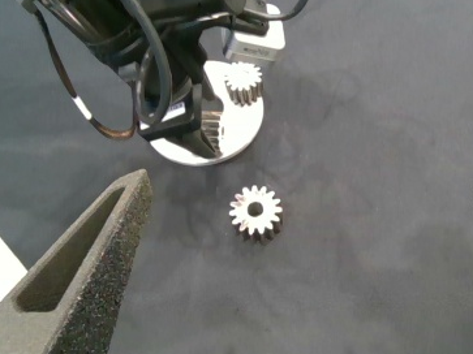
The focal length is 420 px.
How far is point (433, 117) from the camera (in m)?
0.466
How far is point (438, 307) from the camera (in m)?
0.389
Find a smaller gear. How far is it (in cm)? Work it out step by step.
Position in the image: (258, 210)
Edge pixels: (256, 186), (256, 240)
Size in pixels = 240 − 186 = 54 px
Actual size ≈ 5.4 cm
Distance = focal length × actual size ÷ size in pixels = 420 × 5.4 ÷ 54 = 42.0 cm
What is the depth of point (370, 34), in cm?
51.5
